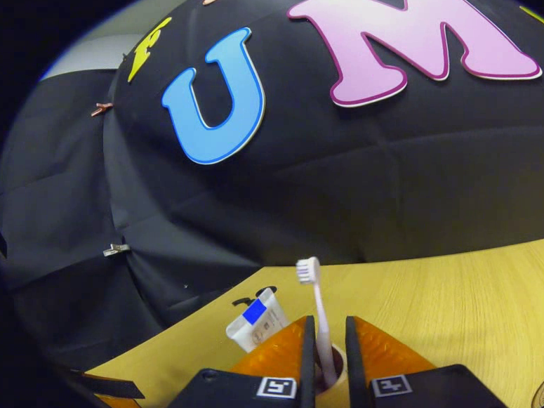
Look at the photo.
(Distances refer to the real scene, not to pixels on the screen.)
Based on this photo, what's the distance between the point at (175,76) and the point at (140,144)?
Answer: 10.3 inches
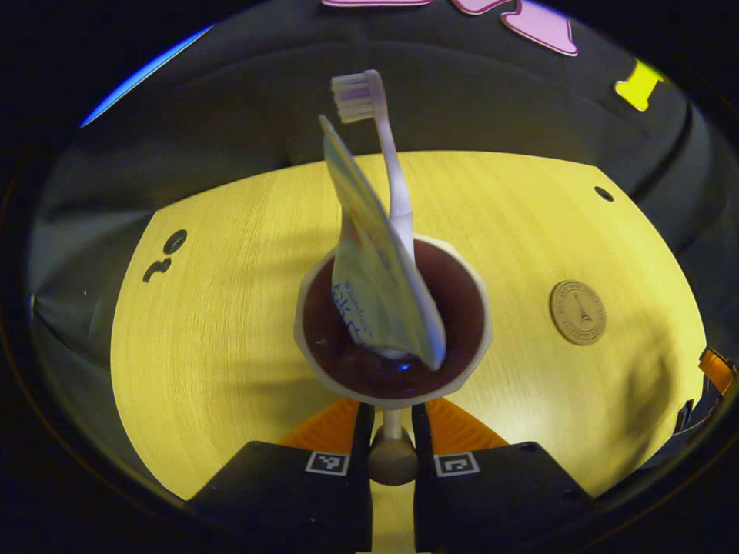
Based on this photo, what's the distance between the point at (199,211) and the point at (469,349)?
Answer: 17.8 inches
